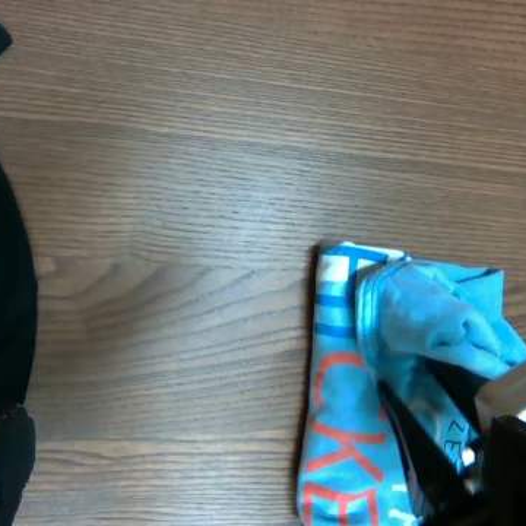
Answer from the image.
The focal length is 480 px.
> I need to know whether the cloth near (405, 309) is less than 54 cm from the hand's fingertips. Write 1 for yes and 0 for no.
1
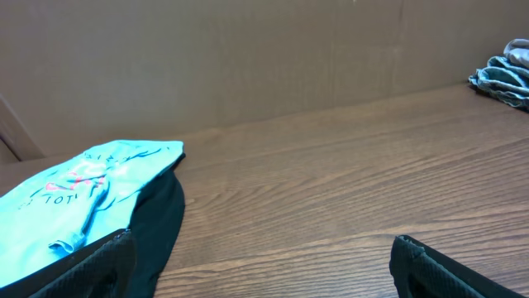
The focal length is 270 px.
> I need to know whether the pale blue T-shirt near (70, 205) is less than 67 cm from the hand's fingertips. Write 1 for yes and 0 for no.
1
